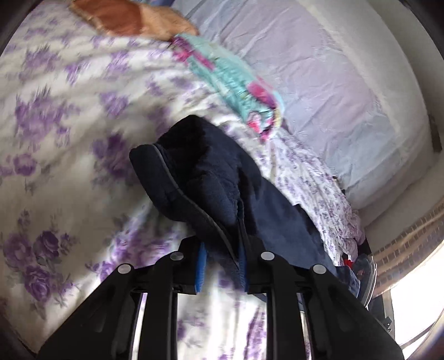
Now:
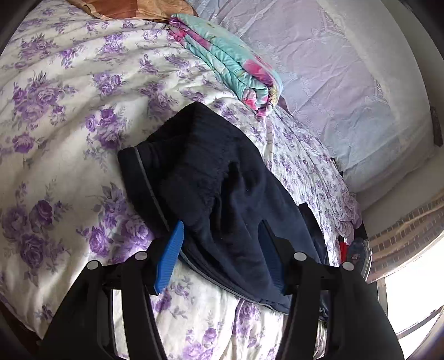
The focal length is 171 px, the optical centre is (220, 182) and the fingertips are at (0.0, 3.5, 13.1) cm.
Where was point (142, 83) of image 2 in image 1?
[149, 107]
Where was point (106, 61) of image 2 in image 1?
[112, 81]
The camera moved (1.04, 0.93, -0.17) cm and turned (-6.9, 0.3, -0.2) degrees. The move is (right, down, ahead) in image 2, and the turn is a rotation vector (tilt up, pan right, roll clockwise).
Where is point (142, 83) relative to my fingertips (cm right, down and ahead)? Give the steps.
Same point in image 1: (149, 107)
Lens distortion: too large to triangulate
Depth by eye: about 18.3 cm
Right of the camera: about -10.4 cm
Down from the camera: about -13.1 cm
From the fingertips = (right, down, depth) - fingertips = (-10.4, -13.1, 18.3) - (0.0, 3.5, 13.1) = (-10.4, -16.6, 5.2) cm
Between the fingers? no
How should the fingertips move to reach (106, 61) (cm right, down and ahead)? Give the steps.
Same point in image 1: (112, 81)
Lens distortion: too large to triangulate
Depth by eye: about 14.5 cm
Right of the camera: about -15.2 cm
Down from the camera: about -16.0 cm
From the fingertips = (right, down, depth) - fingertips = (-15.2, -16.0, 14.5) - (0.0, 3.5, 13.1) = (-15.2, -19.5, 1.4) cm
Between the fingers? no
